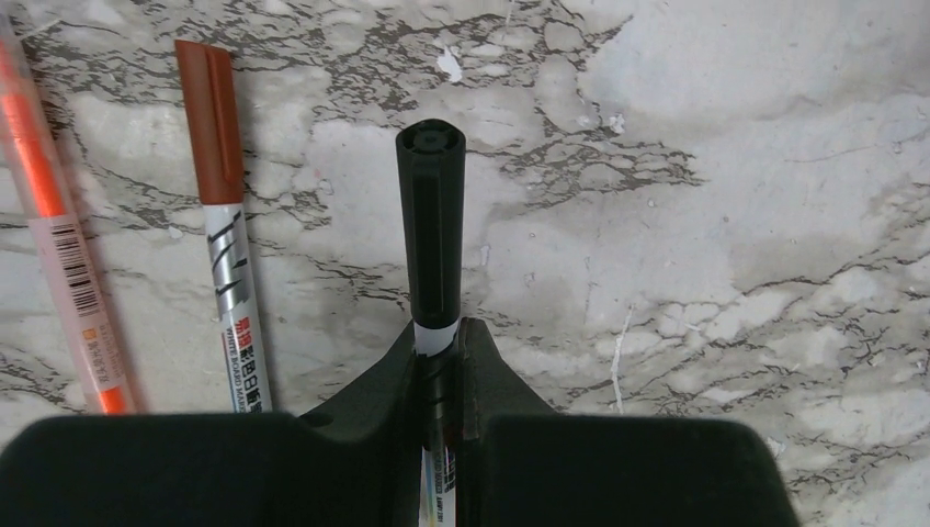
In the photo, the pen at <204, 63> is found to the left of the gripper.
Measured from the camera, the pen at <204, 63> is 11.6 cm away.
The separation between the fingertips and the black cap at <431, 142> measures 7.9 cm.
